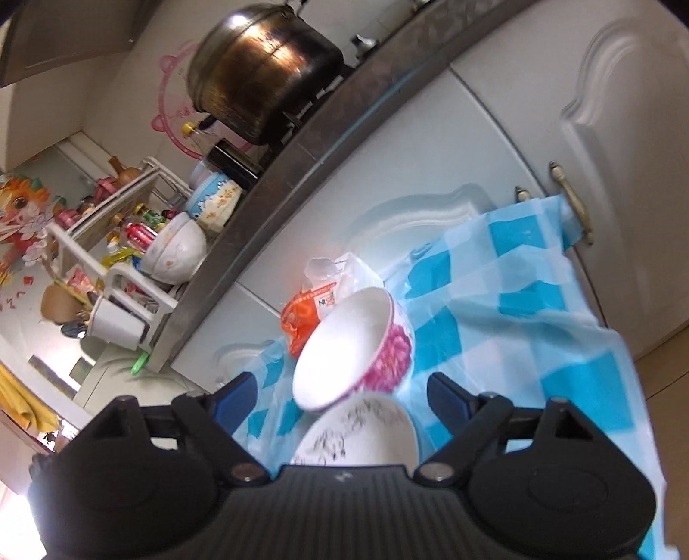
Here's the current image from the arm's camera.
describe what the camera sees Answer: A tilted view of a kitchen with a white bowl and a plate on a checked cloth in front of white cabinets, a metal pot up on the counter, and a cluttered rack at left.
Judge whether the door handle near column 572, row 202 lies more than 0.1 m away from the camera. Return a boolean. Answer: true
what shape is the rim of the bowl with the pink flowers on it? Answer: The rim is round.
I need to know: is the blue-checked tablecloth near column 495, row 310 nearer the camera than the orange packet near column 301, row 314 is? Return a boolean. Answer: true
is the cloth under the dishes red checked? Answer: No, it's blue and white checked.
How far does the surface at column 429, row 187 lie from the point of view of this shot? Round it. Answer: 0.33 m
